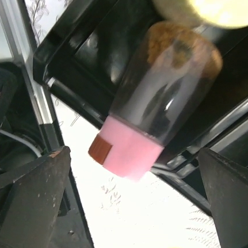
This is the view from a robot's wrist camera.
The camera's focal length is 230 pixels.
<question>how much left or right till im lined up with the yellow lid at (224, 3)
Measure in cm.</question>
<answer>3.6 to the right</answer>
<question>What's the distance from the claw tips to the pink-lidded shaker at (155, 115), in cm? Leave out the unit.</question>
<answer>2.9</answer>
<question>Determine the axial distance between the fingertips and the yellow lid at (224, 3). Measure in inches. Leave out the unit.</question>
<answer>0.5</answer>
